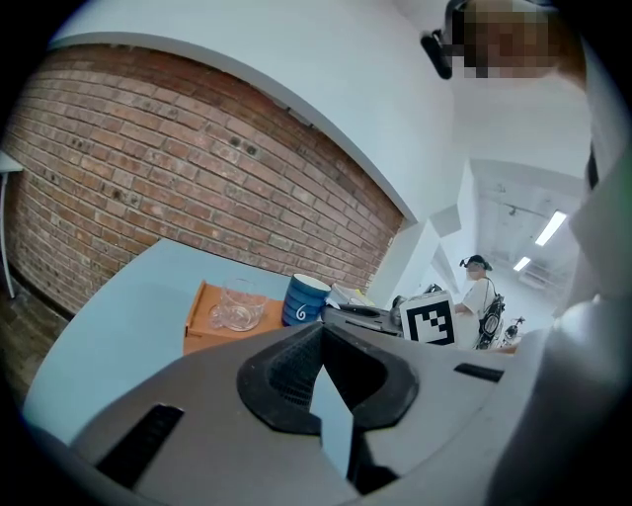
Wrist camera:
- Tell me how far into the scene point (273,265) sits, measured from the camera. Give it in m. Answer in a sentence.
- From the lens, point (273,265) is about 0.673 metres away.
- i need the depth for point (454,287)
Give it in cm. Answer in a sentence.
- The depth of point (454,287) is 284.5 centimetres.
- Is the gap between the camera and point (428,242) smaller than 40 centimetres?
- no
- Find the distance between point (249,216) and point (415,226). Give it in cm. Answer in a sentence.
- The segment joining point (249,216) and point (415,226) has a length of 103.9 centimetres.
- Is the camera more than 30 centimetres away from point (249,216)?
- yes
